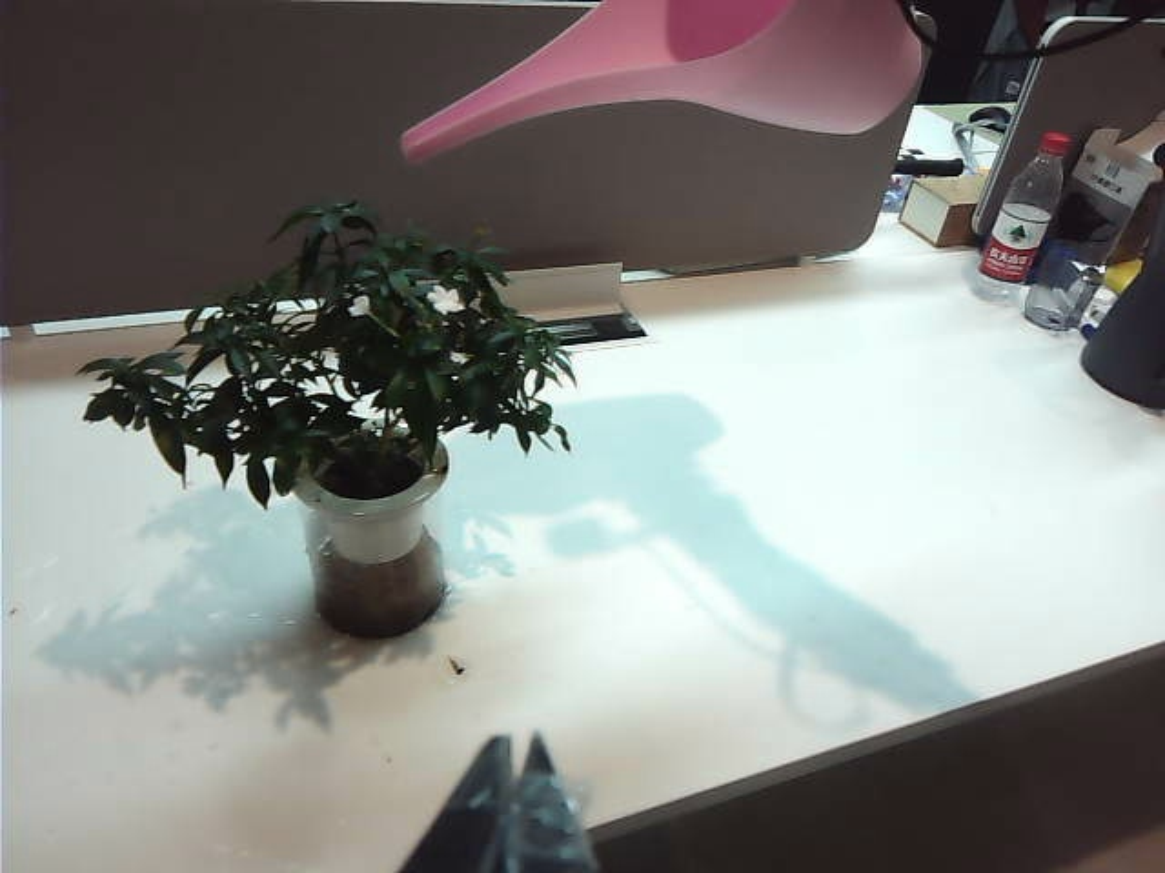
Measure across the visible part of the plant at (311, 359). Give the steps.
True size ≈ 24.1 cm
Opposite edges: (86, 417), (513, 309)
Size in pixels = √((513 - 86)² + (417 - 309)²) = 440 px
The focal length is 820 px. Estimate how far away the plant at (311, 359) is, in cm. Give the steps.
Depth = focal length · true size / size in pixels = 820 · 24.1 / 440 = 44.9 cm
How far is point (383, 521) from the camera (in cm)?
57.8
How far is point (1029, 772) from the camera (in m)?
1.349
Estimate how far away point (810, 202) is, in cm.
117.9
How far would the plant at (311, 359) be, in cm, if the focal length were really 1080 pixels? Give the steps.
Depth = focal length · true size / size in pixels = 1080 · 24.1 / 440 = 59.2 cm
